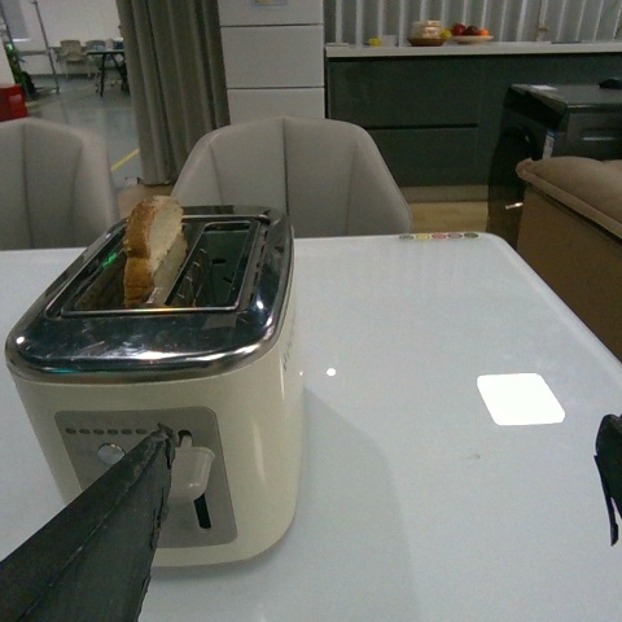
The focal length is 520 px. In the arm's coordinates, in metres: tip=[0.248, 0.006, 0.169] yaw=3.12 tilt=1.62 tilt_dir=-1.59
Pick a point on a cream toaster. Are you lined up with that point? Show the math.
Cream toaster: at (158, 389)
Going straight down, the gripper lands: below the picture
Gap right in the picture ≈ -0.091 m
Gap up in the picture ≈ 0.129 m
Picture right, in the arm's axes = (cos(yaw), sin(yaw)) = (cos(3.12), sin(3.12)) = (-1.000, 0.022)
Picture up, in the arm's axes = (-sin(yaw), cos(yaw)) = (-0.022, -1.000)
Move = gap right × picture right + gap up × picture up = -0.091 × (-1.000, 0.022) + 0.129 × (-0.022, -1.000) = (0.088, -0.131) m
Goal = tip + move = (0.248, 0.006) + (0.088, -0.131) = (0.336, -0.125) m
Length of the move = √(0.088² + (-0.131)²) = 0.158 m
Lined up (within 0.02 m)? 0.158 ≥ 0.02, so no
